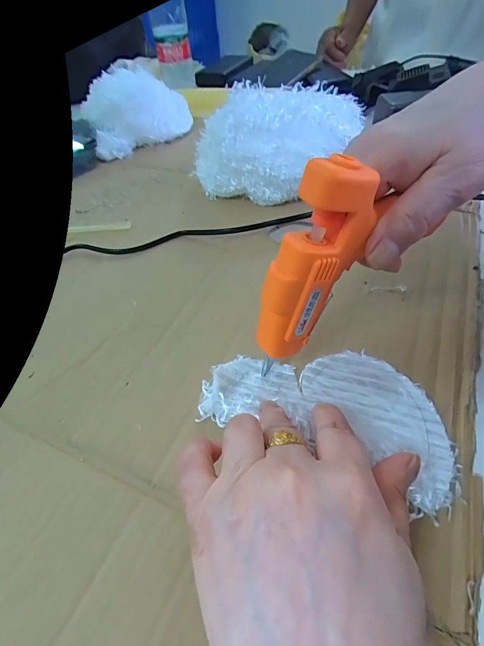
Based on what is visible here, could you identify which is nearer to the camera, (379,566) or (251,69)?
(379,566)

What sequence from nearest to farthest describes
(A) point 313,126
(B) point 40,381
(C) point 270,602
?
(C) point 270,602
(B) point 40,381
(A) point 313,126

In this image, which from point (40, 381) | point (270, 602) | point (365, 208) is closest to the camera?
point (270, 602)

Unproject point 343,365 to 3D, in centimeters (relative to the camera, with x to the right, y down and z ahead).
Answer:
(6.8, 2.8, 23.5)

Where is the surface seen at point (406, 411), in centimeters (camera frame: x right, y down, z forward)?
(9.8, 5.2, 20.8)

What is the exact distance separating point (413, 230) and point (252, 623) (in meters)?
0.173

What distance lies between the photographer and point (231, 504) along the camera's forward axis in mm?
130

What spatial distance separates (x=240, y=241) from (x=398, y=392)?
0.202 metres

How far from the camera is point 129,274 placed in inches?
12.60

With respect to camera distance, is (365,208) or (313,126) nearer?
(365,208)

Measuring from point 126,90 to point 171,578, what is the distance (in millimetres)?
567

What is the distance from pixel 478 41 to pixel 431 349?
77.5 cm

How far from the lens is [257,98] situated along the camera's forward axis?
351mm

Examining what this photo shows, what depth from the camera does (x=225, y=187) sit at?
39.1 centimetres

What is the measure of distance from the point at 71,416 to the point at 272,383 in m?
0.134

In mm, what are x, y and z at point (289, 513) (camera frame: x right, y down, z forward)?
(16, 66, 121)

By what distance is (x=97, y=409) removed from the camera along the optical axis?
231mm

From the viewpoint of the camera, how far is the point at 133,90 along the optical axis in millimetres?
495

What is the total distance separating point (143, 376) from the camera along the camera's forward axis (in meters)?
0.246

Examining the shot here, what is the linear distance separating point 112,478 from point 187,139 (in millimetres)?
525

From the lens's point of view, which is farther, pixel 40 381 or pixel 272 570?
pixel 40 381

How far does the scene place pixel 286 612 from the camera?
0.106m

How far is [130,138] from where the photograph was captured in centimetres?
53.2
